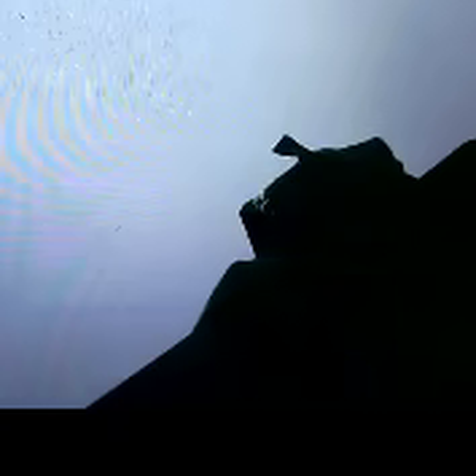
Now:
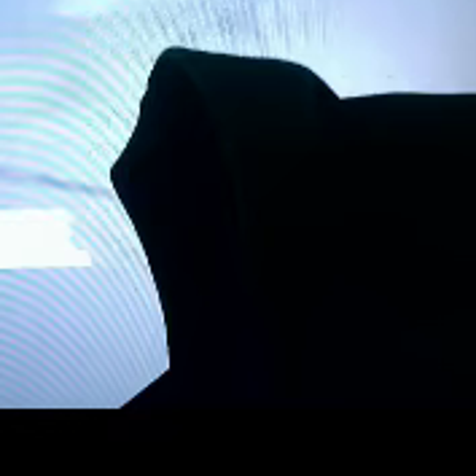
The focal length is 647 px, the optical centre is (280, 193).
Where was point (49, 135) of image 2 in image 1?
out of view
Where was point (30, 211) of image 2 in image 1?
out of view
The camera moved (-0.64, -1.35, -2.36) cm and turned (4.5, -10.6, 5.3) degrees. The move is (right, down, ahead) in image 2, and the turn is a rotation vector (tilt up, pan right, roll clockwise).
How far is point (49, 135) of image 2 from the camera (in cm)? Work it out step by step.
Match in image 1: out of view, so can't triangulate
Estimated depth ≈ 23.1 cm
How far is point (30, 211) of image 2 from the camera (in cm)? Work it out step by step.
Match in image 1: out of view, so can't triangulate
Estimated depth ≈ 23.6 cm
